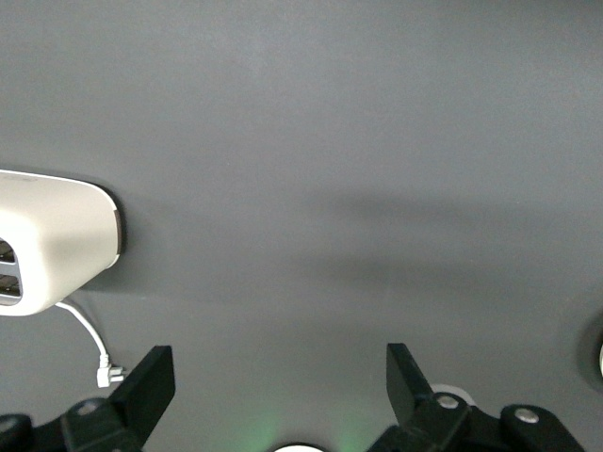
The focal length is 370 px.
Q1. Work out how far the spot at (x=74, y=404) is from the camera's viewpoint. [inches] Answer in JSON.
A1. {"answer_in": 26.4}

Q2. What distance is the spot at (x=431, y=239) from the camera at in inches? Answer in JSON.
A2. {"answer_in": 20.3}

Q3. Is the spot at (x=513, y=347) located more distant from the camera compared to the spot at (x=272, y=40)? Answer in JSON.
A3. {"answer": true}

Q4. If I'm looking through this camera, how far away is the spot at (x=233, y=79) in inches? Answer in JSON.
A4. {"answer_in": 18.3}

